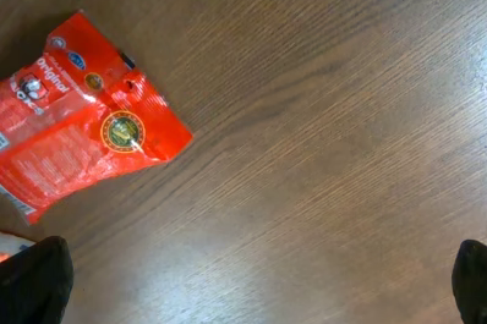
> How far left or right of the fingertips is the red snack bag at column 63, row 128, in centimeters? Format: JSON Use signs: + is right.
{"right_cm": -13.0}
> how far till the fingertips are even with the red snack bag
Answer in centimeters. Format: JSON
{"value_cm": 15.7}
